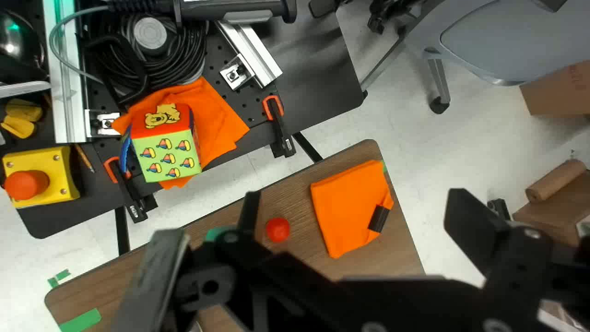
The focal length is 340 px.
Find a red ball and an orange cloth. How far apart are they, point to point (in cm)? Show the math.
Red ball: at (277, 225), depth ≈ 60.3 cm
Orange cloth: at (349, 194), depth ≈ 64.0 cm
Difference in the image plane ≈ 14.3 cm
Depth difference = 64.0 − 60.3 = 3.7 cm
Distance = √(difference in the image plane² + depth difference²) = √(14.3² + 3.7²) = 14.8 cm
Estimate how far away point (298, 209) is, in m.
0.63
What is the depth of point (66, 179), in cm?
48.4
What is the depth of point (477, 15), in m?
0.77
